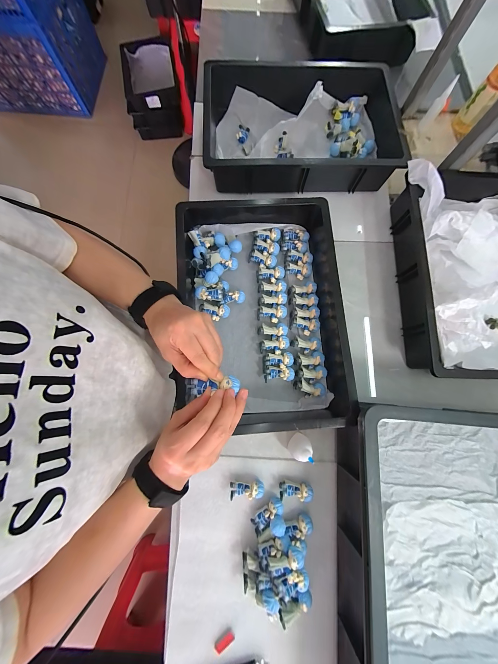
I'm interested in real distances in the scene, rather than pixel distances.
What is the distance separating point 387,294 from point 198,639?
29.62 inches

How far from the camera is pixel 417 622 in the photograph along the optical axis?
39.3 cm

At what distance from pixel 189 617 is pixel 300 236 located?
76.5cm

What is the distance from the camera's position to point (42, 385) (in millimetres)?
182

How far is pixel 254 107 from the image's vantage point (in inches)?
23.69

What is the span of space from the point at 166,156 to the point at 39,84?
82.3 centimetres

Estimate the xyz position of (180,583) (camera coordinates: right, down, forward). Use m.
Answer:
(-0.124, 0.453, 0.401)

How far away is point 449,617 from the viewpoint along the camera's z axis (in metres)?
0.397

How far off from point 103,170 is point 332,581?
7.654 ft

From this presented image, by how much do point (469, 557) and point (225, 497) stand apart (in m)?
0.470

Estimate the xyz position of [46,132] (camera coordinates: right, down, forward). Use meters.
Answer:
(-1.411, -1.388, 1.552)

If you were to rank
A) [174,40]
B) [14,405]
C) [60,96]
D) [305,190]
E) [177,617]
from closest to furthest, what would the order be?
1. [14,405]
2. [177,617]
3. [305,190]
4. [174,40]
5. [60,96]

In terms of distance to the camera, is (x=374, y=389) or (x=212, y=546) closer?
(x=212, y=546)

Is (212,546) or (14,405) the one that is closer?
(14,405)

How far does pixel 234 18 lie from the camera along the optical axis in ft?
2.368

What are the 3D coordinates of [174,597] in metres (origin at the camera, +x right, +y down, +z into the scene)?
(-0.132, 0.471, 0.395)

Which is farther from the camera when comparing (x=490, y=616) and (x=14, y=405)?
(x=490, y=616)

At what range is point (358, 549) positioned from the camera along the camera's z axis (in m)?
0.354

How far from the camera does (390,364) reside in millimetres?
500

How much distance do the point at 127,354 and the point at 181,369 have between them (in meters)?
0.063

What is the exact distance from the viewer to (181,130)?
1485mm

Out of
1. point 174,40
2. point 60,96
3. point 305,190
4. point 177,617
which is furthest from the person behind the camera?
point 60,96

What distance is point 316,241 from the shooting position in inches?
20.49
